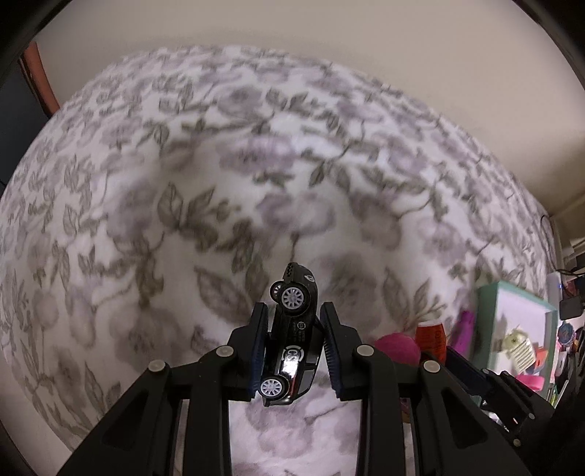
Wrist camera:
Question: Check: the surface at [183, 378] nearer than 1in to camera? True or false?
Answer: false

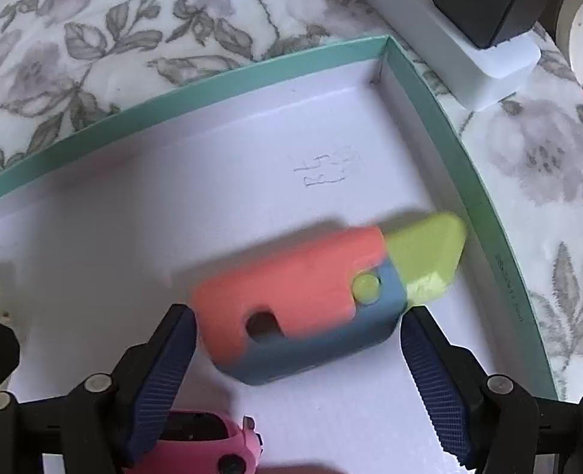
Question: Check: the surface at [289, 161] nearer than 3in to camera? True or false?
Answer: false

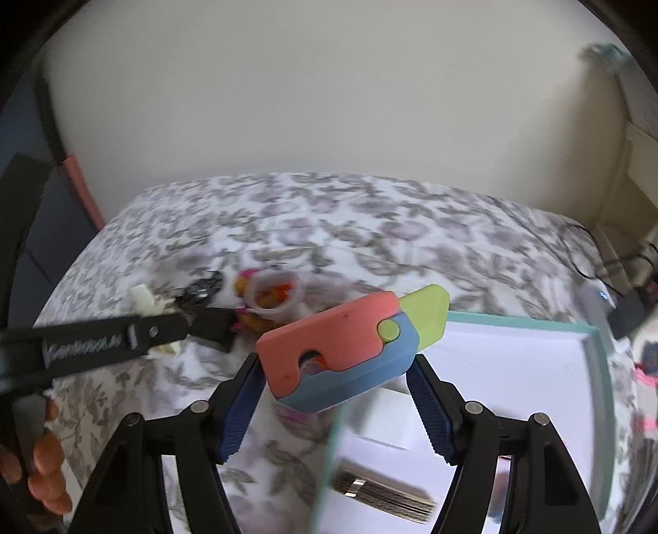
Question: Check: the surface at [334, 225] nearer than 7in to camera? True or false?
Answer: false

